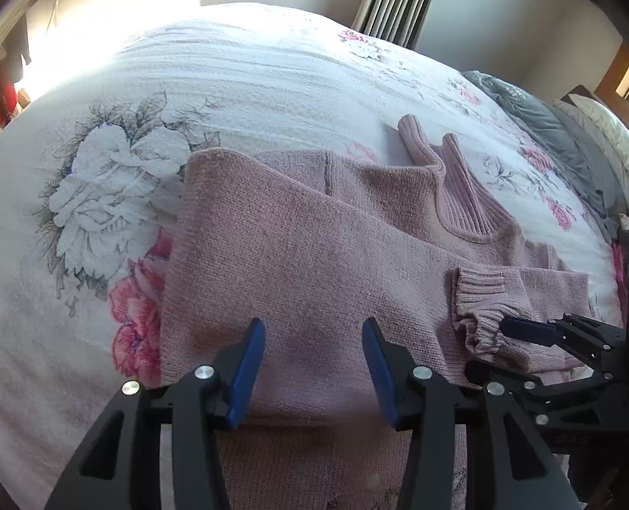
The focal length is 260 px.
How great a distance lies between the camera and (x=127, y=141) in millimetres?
161

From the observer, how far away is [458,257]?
20.4 centimetres

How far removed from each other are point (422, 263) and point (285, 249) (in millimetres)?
107

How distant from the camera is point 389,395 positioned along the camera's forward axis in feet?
0.24

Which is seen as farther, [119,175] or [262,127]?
[262,127]

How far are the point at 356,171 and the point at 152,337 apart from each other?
18.6cm

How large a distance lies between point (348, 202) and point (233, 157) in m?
0.09

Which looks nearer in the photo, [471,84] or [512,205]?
[512,205]

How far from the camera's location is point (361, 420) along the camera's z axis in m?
0.12

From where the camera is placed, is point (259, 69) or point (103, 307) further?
point (259, 69)

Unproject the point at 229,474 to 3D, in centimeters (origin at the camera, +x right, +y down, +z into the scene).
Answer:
(-4.5, 11.6, 9.2)

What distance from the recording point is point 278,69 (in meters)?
0.28

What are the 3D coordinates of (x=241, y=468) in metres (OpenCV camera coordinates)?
(-0.039, 0.113, 0.096)

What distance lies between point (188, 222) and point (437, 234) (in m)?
0.20

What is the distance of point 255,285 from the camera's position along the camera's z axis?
13.1cm

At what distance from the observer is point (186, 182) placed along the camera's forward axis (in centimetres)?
13.8

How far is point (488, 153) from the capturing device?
13.27 inches

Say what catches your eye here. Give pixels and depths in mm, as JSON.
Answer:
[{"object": "pink knit turtleneck sweater", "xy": [312, 256], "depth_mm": 147}, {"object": "white bedspread", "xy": [229, 79], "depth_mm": 236}]
